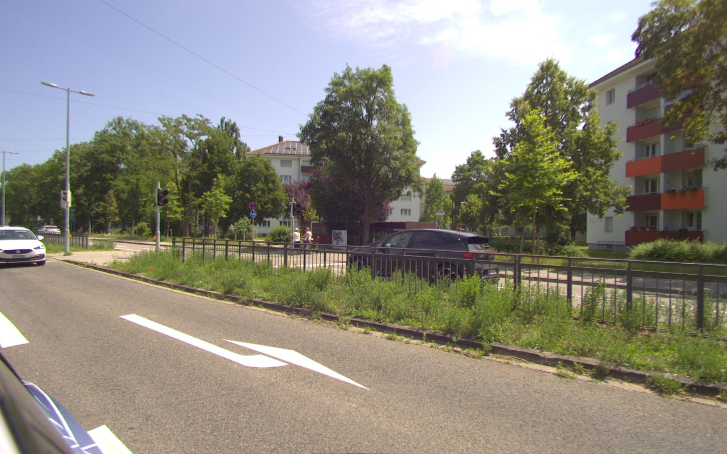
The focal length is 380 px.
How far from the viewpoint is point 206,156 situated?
50.0 meters

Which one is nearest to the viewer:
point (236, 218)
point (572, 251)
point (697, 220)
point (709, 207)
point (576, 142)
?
point (572, 251)

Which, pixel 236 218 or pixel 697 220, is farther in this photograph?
pixel 236 218

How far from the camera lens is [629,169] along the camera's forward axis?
29.6 meters

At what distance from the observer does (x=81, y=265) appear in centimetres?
1232

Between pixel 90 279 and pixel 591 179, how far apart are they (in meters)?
22.1

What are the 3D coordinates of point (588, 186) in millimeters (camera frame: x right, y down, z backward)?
(12201, -2020, -19996)

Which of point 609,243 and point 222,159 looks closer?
point 609,243

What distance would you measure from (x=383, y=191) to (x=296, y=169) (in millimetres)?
41130

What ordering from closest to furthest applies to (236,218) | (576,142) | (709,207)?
(576,142)
(709,207)
(236,218)

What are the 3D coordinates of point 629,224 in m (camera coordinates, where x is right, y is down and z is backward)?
(21.55, -0.06, -30.01)

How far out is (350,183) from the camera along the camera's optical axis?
29.5m

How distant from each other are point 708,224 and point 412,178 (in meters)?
19.3

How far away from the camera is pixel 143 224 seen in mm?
54818

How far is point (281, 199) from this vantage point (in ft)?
149

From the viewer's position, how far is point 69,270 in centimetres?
1141

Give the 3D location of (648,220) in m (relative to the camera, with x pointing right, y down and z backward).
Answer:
(22.71, -0.39, -29.56)

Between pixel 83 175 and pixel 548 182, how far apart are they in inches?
2621

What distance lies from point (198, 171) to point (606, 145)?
44719 mm

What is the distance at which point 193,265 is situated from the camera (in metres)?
9.56

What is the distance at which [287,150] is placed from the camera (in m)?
67.0

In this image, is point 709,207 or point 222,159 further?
point 222,159

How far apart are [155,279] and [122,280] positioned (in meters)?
0.73
